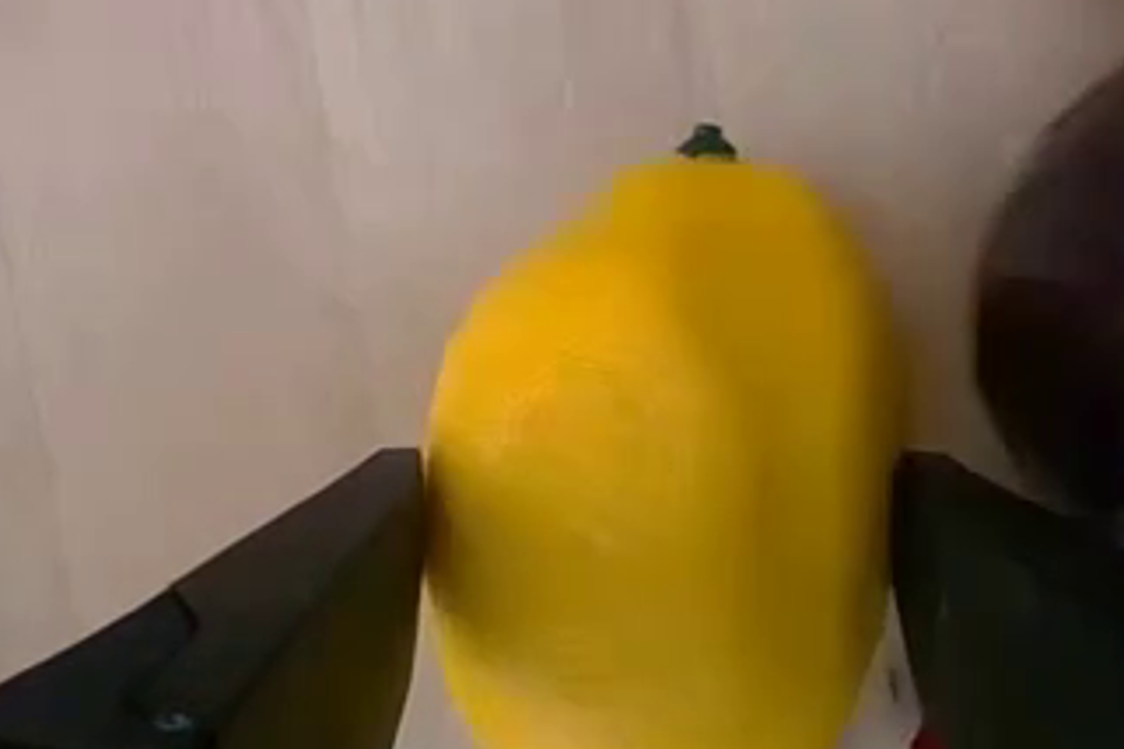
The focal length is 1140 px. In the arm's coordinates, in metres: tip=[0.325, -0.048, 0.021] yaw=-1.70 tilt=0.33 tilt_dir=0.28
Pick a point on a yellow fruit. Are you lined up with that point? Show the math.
Yellow fruit: pixel (660, 502)
Going straight down, the gripper lands at: (671, 499)
Offset right in the image ≈ 0.000 m
Offset up in the image ≈ 0.002 m
Image right, in the arm's axes = (cos(yaw), sin(yaw)) = (cos(-1.70), sin(-1.70)) = (-0.129, -0.992)
Image up, in the arm's axes = (-sin(yaw), cos(yaw)) = (0.992, -0.129)
Move = offset right * image right + offset up * image up = 0.000 * (-0.129, -0.992) + 0.002 * (0.992, -0.129) = (0.002, 0.000) m
New position = tip + move = (0.325, -0.048) + (0.002, 0.000) = (0.327, -0.048) m
Distance to move = sqrt(0.002^2 + 0.000^2) = 0.002 m
Lined up (within 0.02 m)? 0.002 < 0.02, so yes
